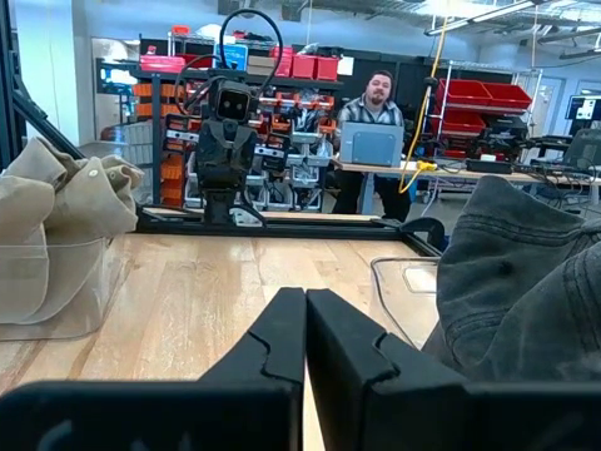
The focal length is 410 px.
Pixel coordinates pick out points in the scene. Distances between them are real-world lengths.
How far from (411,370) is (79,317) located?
44.7 cm

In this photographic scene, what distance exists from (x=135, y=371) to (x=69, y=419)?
37.3cm

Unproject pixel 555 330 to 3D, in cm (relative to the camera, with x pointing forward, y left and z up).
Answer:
(22.9, -13.6, -5.6)

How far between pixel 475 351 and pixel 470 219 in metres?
0.10

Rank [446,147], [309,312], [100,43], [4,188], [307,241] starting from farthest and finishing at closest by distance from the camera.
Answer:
[100,43], [446,147], [307,241], [4,188], [309,312]

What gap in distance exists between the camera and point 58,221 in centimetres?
38.0

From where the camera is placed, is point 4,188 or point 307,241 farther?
point 307,241

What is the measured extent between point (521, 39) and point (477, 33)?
0.53 metres

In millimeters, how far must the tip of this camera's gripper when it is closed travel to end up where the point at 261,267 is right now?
528

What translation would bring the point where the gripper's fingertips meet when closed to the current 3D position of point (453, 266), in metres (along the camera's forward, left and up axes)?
(0.193, -0.109, -0.010)

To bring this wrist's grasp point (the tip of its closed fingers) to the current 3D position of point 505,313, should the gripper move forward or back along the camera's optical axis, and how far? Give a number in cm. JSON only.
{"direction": "forward", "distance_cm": 16.5}

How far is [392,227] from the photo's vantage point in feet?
2.80

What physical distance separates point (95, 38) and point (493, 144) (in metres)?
4.36

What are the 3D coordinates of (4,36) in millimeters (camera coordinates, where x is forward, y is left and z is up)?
(586, 460, 293)

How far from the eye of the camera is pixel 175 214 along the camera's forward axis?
805mm

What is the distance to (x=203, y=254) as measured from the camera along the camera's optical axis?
25.92 inches

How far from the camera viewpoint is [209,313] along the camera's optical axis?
477 mm

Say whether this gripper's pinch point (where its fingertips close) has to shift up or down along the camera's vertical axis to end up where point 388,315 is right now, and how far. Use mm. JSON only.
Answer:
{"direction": "down", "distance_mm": 58}

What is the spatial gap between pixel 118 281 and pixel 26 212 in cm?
22.5

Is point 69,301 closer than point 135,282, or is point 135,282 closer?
point 69,301

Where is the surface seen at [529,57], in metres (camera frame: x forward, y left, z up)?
(5.155, -2.750, 2.043)

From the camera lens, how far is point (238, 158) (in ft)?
1.88

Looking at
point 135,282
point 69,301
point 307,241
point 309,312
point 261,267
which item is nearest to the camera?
point 309,312

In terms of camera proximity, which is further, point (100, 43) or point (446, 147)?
point (100, 43)

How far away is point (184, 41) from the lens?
3.52 metres

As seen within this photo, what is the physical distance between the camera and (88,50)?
14.710ft

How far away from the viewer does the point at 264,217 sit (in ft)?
2.79
